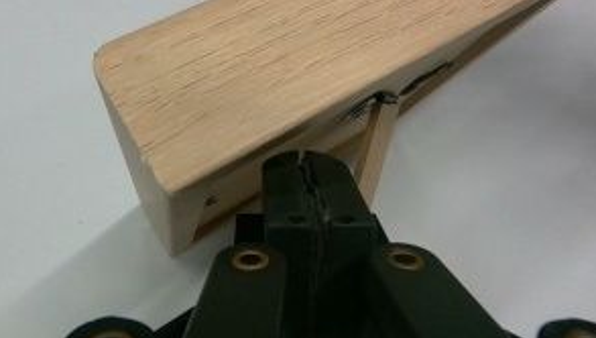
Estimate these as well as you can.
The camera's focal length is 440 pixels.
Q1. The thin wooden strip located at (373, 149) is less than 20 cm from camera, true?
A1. yes

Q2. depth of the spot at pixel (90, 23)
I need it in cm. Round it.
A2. 26 cm

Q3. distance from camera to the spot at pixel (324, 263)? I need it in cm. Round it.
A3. 8 cm

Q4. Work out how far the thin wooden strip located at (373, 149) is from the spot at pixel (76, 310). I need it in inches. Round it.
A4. 5 in

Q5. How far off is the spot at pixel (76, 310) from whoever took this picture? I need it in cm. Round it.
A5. 16 cm

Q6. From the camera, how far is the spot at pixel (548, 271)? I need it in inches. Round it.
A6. 7 in

